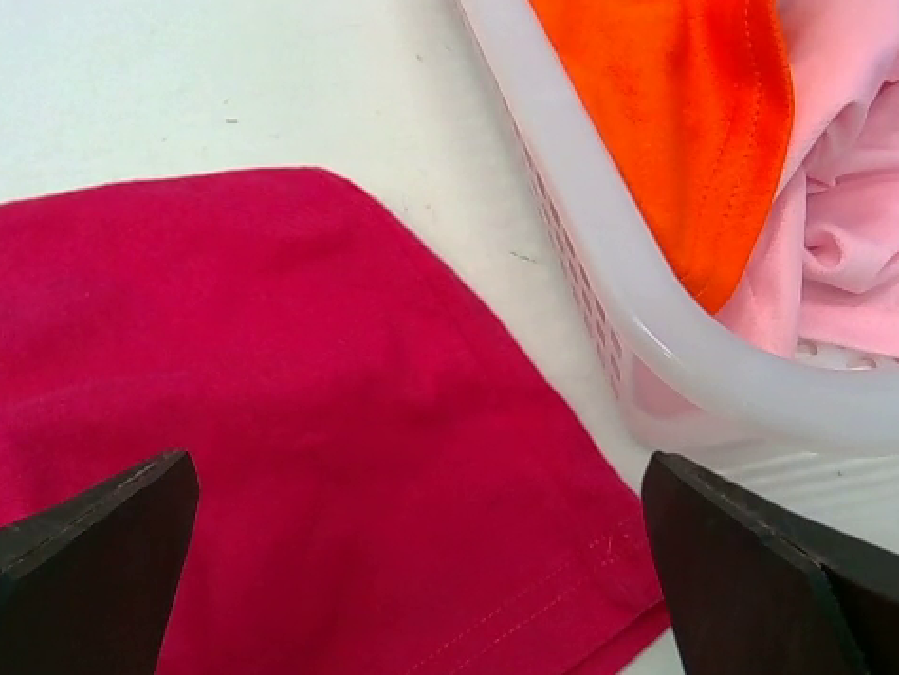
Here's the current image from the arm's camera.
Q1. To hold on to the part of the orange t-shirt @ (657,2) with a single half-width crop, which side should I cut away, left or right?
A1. left

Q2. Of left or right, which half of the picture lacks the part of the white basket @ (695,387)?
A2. left

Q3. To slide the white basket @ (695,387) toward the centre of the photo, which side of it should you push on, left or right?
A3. right

